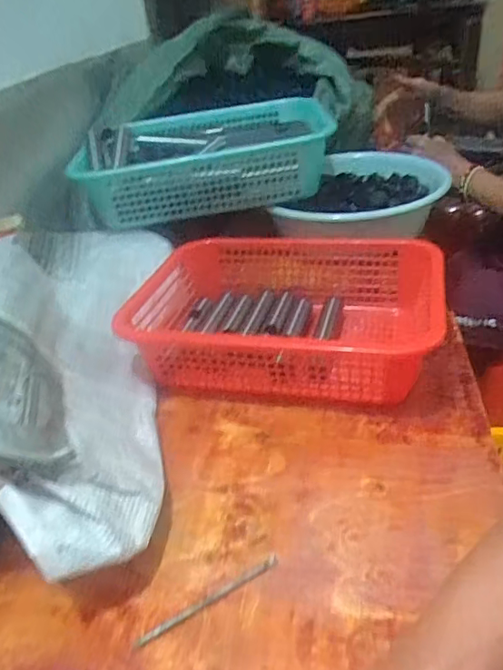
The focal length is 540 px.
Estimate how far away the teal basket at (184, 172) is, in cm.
80.7
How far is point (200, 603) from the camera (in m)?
0.386
